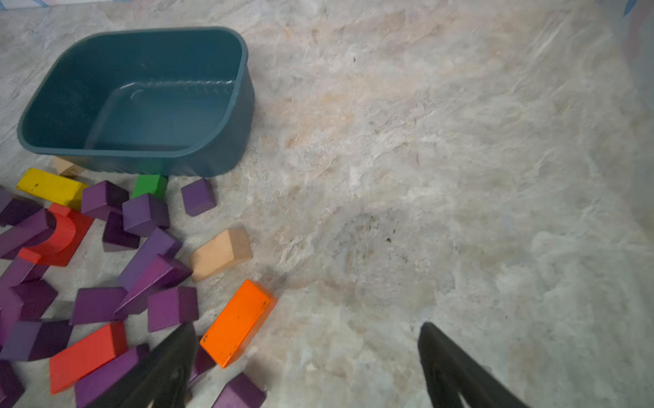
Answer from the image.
1. Say the depth of the orange block at x=238, y=323. Round it.
Maybe 21 cm.
2. Say the depth of the spot at pixel x=487, y=183. Round it.
Maybe 26 cm.
3. Say the depth of the spot at pixel x=67, y=275. Round it.
Maybe 27 cm.
4. Say the depth of the spot at pixel x=227, y=175. Round it.
Maybe 29 cm.
5. Say the depth of the spot at pixel x=440, y=81. Round it.
Maybe 31 cm.
6. Say the depth of the spot at pixel x=540, y=234. Round it.
Maybe 23 cm.
